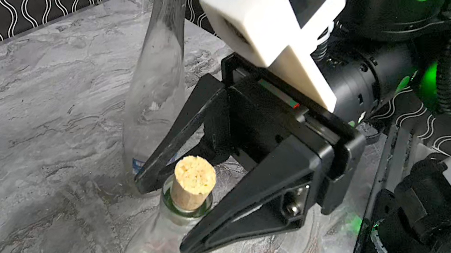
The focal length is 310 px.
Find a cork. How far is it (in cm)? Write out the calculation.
Location: (195, 174)
Edge pixels: (173, 180), (212, 188)
Apparent size = sqrt((212 - 173)^2 + (188 - 180)^2) = 40 px
Physical size: about 2.1 cm
Distance = focal length * physical size / apparent size = 310 * 2.1 / 40 = 16.3 cm
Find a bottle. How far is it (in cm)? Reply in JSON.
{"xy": [155, 100], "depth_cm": 34.0}
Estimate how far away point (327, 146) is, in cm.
16.0
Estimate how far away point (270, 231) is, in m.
0.187
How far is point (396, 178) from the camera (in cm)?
58.7
